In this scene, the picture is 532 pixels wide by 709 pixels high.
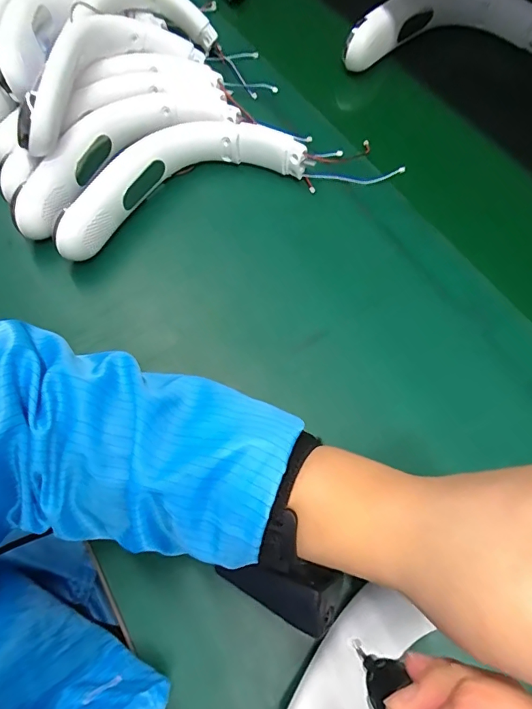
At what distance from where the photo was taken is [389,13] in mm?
509

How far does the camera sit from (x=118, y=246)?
0.43 meters

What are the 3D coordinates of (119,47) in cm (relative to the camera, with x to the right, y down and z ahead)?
(-15.4, -32.2, 46.7)

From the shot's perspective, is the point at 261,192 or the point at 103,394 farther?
the point at 261,192

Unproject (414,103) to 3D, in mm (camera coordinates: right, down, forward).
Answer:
(208, -354, 641)

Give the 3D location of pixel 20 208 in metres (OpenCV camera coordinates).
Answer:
(-0.215, -0.128, 0.389)

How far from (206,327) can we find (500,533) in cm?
28.2

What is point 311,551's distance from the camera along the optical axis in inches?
8.44

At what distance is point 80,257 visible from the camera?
40.3 cm

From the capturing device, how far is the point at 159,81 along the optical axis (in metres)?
0.48

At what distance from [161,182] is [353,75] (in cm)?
28.8

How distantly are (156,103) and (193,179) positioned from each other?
88mm

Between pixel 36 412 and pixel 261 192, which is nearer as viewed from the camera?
pixel 36 412

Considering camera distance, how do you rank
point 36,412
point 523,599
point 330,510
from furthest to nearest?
1. point 36,412
2. point 330,510
3. point 523,599

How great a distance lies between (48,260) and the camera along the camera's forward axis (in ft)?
1.41

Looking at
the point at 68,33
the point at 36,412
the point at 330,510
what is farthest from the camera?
the point at 68,33

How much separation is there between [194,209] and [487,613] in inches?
15.39

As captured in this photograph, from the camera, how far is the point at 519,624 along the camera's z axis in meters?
0.15

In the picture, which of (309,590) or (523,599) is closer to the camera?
(523,599)

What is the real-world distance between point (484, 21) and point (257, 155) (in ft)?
1.21

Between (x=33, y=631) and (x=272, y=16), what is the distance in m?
0.71

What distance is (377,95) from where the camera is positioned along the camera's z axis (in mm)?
592

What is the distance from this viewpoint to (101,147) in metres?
0.44
